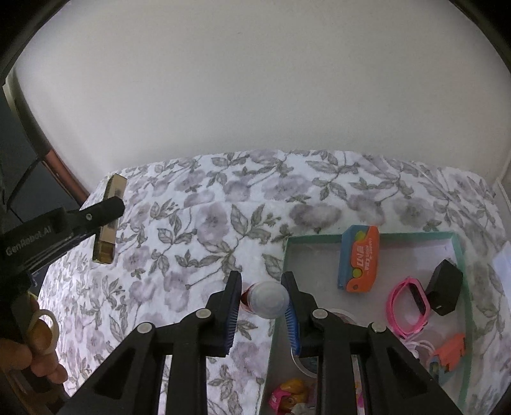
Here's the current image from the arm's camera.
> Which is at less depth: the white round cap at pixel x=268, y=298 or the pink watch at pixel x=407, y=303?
Looks like the white round cap.
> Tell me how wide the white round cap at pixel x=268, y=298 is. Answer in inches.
Maybe 0.8 in.
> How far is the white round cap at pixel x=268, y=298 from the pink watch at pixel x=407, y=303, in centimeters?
That's roughly 18.2 cm.
